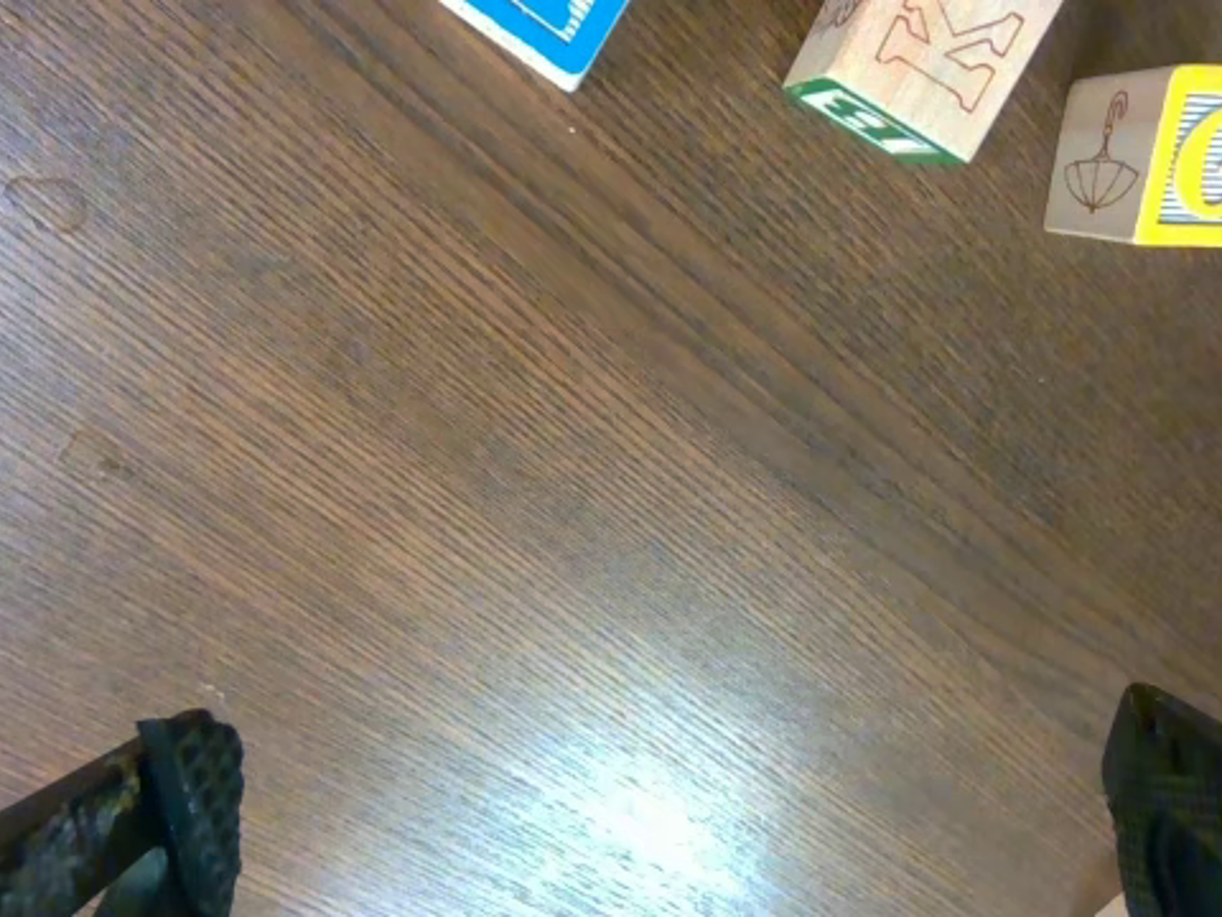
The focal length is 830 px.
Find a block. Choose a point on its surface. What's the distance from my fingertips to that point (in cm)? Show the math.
Where the fingertips would meet: at (639, 753), depth ~ 9.5 cm
Block: at (1187, 138), depth ~ 14.5 cm
Forward = object depth - fingertip depth = 14.5 - 9.5 = 5.0 cm
Right of the fingertips ~ 9.6 cm
Down from the fingertips ~ -9.1 cm
Total distance = sqrt(forward**2 + right**2 + down**2) = sqrt(5.0**2 + 9.6**2 + (-9.1)**2) = 14.1 cm
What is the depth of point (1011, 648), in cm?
21.5
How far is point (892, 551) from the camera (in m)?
0.201
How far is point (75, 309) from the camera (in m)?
0.162
